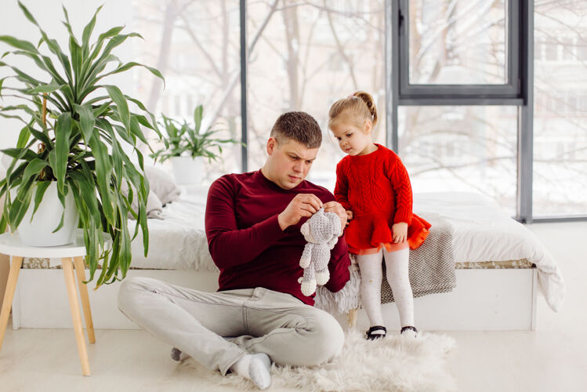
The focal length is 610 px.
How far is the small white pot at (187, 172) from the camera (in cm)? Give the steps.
Edge pixels: (172, 170), (204, 170)
Real size ≈ 23.0 cm
Size in the image = 204 - 172 = 32 px
Distance from the camera = focal length · real size / size in the image = 610 · 23.0 / 32 = 438.4 cm
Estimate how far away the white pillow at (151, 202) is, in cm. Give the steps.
Edge pixels: (122, 180), (163, 218)
Real size ≈ 25.2 cm
Size in the image = √((163 - 122)² + (218 - 180)²) = 56 px
Distance from the camera = focal length · real size / size in the image = 610 · 25.2 / 56 = 274.5 cm
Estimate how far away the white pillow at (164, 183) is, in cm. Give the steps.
Edge pixels: (146, 165), (175, 200)
Real size ≈ 24.1 cm
Size in the image = √((175 - 146)² + (200 - 165)²) = 45 px
Distance from the camera = focal length · real size / size in the image = 610 · 24.1 / 45 = 326.7 cm
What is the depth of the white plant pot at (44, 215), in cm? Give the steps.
Edge pixels: (53, 181), (53, 246)
Real size ≈ 21.1 cm
Size in the image = 246 - 181 = 65 px
Distance from the camera = focal length · real size / size in the image = 610 · 21.1 / 65 = 198.0 cm
